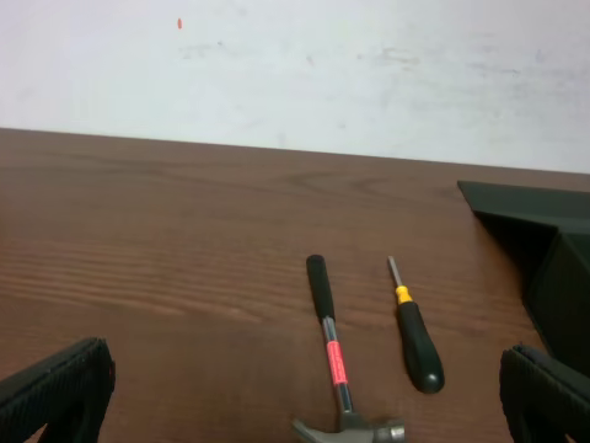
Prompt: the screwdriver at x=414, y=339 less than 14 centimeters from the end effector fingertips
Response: No

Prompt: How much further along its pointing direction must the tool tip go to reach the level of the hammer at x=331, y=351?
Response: About 14.4 centimeters

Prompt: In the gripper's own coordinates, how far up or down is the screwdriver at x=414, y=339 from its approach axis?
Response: Down 13.6 centimeters

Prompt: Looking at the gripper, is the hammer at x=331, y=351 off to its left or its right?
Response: Right

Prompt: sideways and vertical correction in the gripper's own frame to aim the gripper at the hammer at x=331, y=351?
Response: Right 1.6 centimeters and down 13.5 centimeters

